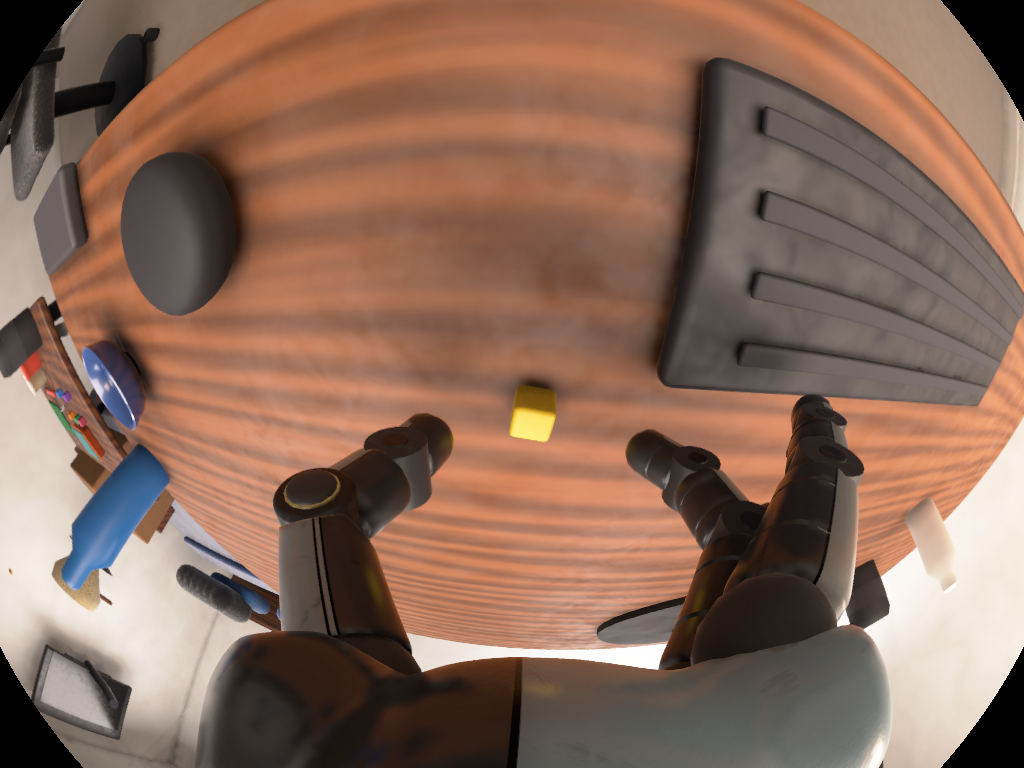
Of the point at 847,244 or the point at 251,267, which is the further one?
the point at 251,267

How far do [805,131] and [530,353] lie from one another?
169mm

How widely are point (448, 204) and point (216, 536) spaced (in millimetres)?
819

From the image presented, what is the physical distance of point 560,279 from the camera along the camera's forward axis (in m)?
0.152

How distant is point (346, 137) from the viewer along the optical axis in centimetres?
11.5

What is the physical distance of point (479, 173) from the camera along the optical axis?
12.6 cm

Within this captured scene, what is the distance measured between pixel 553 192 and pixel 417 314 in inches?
3.48

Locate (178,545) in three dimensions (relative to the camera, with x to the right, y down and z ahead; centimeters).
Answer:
(-282.6, 136.9, 172.7)

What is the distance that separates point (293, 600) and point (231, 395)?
0.249 meters

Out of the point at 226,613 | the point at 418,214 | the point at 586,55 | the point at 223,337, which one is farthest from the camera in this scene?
the point at 226,613

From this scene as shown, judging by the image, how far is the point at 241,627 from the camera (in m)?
1.924

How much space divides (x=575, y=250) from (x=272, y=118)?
0.166 meters

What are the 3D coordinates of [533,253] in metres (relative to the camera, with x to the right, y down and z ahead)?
(0.009, -0.058, 0.146)

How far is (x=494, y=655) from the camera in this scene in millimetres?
2114

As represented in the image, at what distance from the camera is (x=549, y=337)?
6.72 inches

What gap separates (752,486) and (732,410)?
104 mm

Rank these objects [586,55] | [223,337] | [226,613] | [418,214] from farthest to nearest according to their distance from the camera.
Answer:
[226,613]
[223,337]
[418,214]
[586,55]

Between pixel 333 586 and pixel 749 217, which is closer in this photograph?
pixel 333 586

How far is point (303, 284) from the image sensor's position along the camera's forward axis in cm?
16.1

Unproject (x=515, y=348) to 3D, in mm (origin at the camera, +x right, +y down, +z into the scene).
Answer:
(2, -18, 176)

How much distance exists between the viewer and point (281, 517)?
0.081 meters

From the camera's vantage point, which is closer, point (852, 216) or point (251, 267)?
point (852, 216)

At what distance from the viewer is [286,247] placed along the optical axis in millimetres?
148
